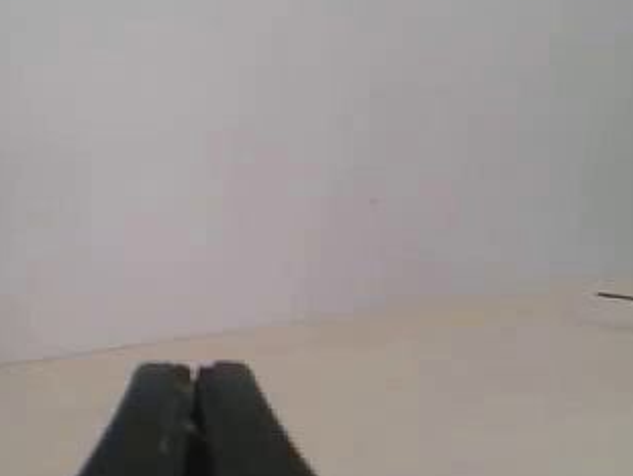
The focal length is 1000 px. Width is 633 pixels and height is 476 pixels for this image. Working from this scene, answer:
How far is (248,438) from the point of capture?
0.321ft

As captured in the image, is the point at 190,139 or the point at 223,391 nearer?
the point at 223,391

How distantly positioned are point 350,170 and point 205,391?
548 mm

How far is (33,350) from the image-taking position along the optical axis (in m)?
0.685

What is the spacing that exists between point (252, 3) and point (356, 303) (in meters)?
0.218

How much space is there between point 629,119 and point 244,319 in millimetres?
277

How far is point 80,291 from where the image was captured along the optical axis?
669 millimetres

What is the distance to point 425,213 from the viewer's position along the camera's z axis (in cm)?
67.0

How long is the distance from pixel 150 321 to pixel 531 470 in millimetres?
278

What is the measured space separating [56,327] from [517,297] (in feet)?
1.013

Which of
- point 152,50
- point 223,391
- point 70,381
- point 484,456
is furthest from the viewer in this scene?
point 70,381

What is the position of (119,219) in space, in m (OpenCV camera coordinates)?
(-0.128, -0.011, 0.649)

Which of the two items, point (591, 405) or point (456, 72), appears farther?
point (456, 72)

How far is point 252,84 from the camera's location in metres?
0.619

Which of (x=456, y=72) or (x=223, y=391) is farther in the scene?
(x=456, y=72)

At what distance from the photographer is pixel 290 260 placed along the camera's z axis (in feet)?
2.214

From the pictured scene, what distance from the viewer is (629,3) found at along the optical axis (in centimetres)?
62.4

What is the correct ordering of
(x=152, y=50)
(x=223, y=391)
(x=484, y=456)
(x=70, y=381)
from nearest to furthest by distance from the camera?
(x=223, y=391) < (x=484, y=456) < (x=152, y=50) < (x=70, y=381)

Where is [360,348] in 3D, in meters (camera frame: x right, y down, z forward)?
(0.026, 0.068, 0.646)

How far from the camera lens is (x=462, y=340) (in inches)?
25.34

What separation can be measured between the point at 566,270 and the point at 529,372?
0.398 feet

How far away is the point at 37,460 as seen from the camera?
0.573 metres

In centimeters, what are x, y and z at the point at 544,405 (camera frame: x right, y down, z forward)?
(11.9, 8.8, 56.8)
